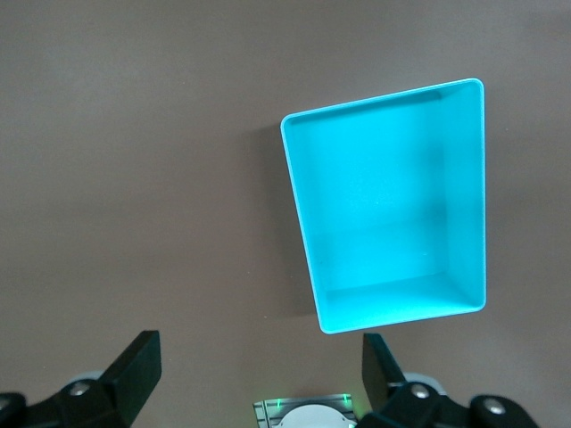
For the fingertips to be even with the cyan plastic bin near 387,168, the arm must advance 15 inches.
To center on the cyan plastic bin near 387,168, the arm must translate right.
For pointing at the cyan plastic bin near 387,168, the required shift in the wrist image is up.
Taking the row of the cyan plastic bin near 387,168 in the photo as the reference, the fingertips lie below it.
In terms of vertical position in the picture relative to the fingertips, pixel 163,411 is further down.
